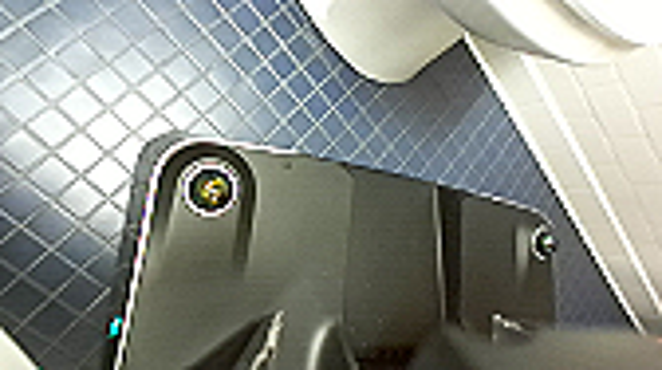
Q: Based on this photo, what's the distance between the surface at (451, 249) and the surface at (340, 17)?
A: around 47.0 centimeters
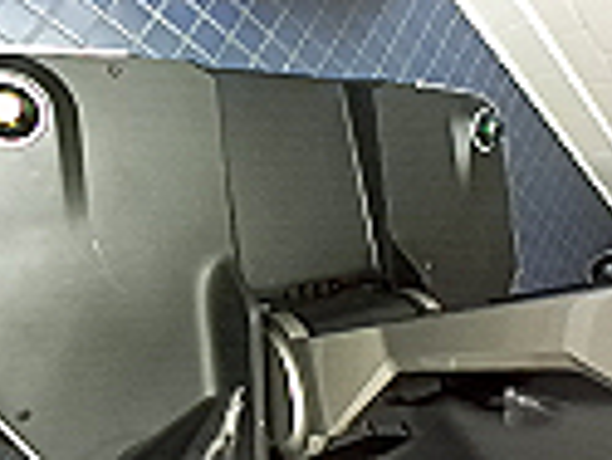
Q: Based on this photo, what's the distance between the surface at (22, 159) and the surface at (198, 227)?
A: around 14.7 centimeters
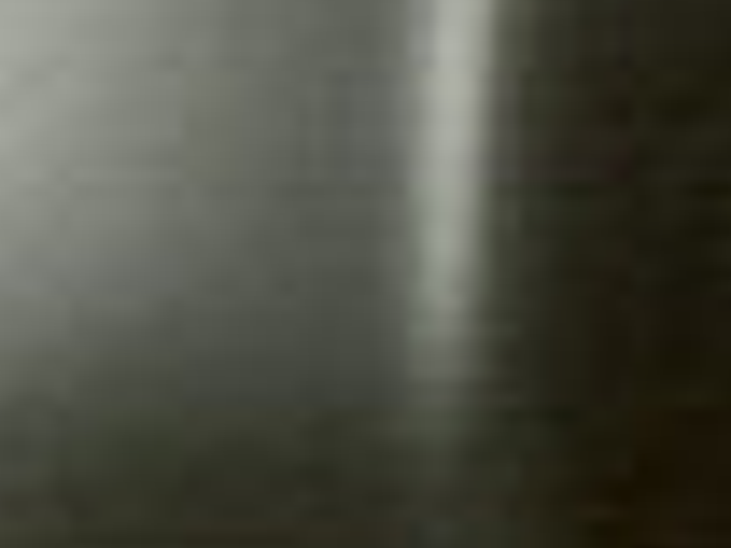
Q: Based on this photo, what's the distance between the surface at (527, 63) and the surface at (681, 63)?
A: around 1.9 centimeters
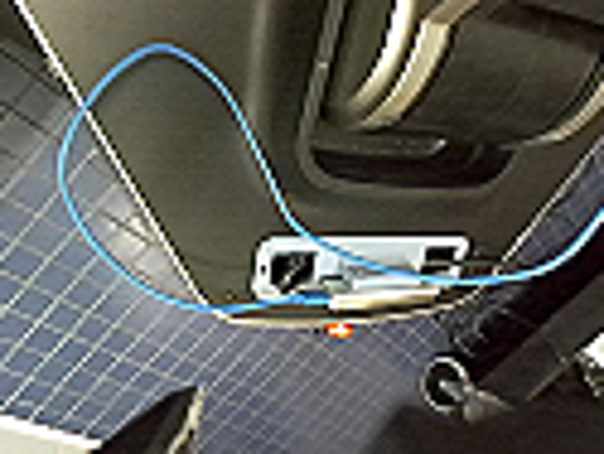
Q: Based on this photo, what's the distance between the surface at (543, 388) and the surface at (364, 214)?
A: around 81.3 centimeters
